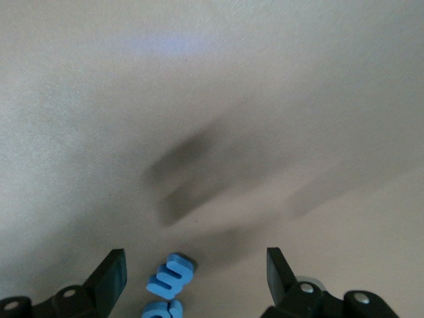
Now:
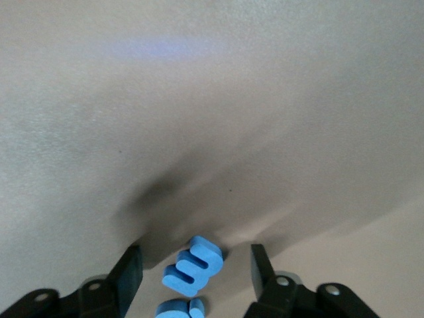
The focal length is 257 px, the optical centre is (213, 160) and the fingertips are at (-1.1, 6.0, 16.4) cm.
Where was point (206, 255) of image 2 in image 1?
[179, 269]
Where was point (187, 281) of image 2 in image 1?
[166, 288]
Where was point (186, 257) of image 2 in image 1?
[163, 271]
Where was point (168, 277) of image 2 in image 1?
[150, 285]
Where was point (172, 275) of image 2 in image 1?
[153, 283]
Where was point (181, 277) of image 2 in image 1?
[160, 285]
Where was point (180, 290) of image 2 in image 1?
[161, 294]
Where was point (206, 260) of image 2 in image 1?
[180, 272]
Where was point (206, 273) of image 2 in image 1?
[180, 282]
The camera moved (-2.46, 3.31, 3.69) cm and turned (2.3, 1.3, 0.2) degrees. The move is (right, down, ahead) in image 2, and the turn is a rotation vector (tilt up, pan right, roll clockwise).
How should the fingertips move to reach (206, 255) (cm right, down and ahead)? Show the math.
Match in image 1: (179, 269)
Lens distortion: small
Corrected for the turn = (179, 269) rotated by (-2.3, -1.3, -0.2) degrees = (173, 282)
Shift in x = 173 − 206 = -33 px
Pixels from centre = 173 − 213 = -40 px
Depth = (focal length × move right − pixels from centre × move ahead) ÷ shift = (257 × (-2.46) − (-40) × 3.69) ÷ (-33) = (-632.22 − (-147.6)) ÷ (-33) = -484.62 ÷ (-33) = 14.7 cm
Right of the camera = (x − centre x) × depth ÷ focal length = (206 − 213) × 14.7 ÷ 257 = -0.4 cm
Down from the camera = (y − centre y) × depth ÷ focal length = (255 − 160) × 14.7 ÷ 257 = 5.4 cm
From the fingertips = (right, down, depth) − fingertips = (-0.4, 5.4, 14.7) − (-1.1, 6.0, 16.4) = (0.7, -0.6, -1.7) cm
Between the fingers? yes
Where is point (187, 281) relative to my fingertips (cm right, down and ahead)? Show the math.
Match in image 1: (166, 288)
Lens distortion: small
Corrected for the turn = (166, 288) rotated by (-2.3, -1.3, -0.2) degrees = (159, 302)
Shift in x = 159 − 187 = -28 px
Pixels from centre = 159 − 213 = -54 px
Depth = (focal length × move right − pixels from centre × move ahead) ÷ shift = (257 × (-2.46) − (-54) × 3.69) ÷ (-28) = (-632.22 − (-199.26)) ÷ (-28) = -432.96 ÷ (-28) = 15.5 cm
Right of the camera = (x − centre x) × depth ÷ focal length = (187 − 213) × 15.5 ÷ 257 = -1.6 cm
Down from the camera = (y − centre y) × depth ÷ focal length = (281 − 160) × 15.5 ÷ 257 = 7.3 cm
From the fingertips = (right, down, depth) − fingertips = (-1.6, 7.3, 15.5) − (-1.1, 6.0, 16.4) = (-0.5, 1.3, -0.9) cm
Between the fingers? maybe
